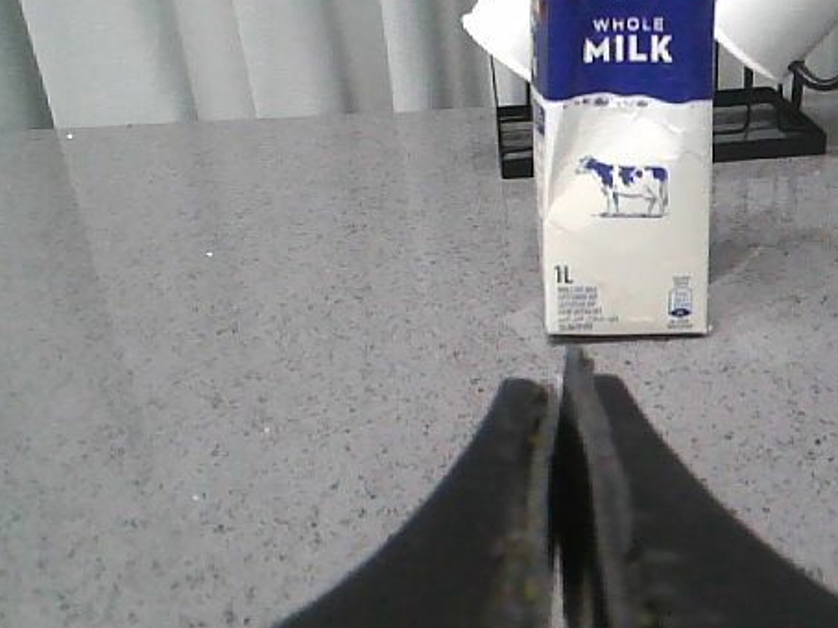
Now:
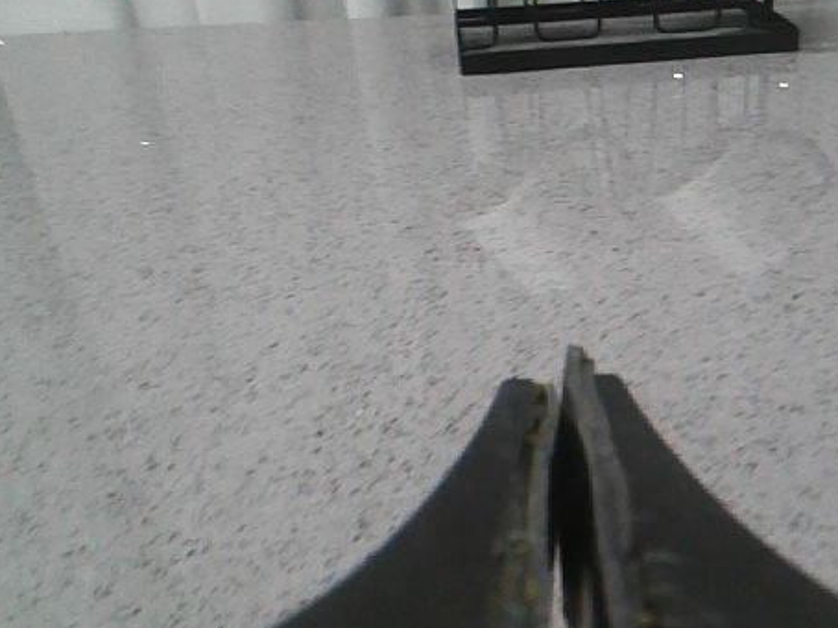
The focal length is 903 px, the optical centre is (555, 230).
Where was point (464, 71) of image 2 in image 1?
[504, 173]
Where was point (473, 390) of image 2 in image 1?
hidden
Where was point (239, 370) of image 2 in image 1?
[301, 506]
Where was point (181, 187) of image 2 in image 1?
[243, 301]
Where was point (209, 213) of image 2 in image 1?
[269, 330]
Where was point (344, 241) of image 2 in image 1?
[394, 364]
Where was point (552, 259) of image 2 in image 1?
hidden
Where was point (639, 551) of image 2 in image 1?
on the gripper
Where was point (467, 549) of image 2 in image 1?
on the gripper
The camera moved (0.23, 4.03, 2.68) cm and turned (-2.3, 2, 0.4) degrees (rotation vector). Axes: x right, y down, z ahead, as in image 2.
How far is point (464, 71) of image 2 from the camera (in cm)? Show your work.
Same point in image 1: (504, 173)
Lens distortion: small
Corrected for the turn = (504, 173) rotated by (2.3, -2, -0.4) degrees = (472, 137)
Parallax in y = 137 − 71 = 66 px
Pixels from centre = 137 − 230 = -93 px
Depth = (focal length × move down − pixels from centre × move ahead) / parallax = (903 × 4.03 − (-93) × 2.68) / 66 = (3639.09 − (-249.24)) / 66 = 3888.33 / 66 = 58.9 cm
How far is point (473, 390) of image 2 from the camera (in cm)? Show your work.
Same point in image 1: hidden, so can't triangulate
Estimated depth ≈ 28.0 cm
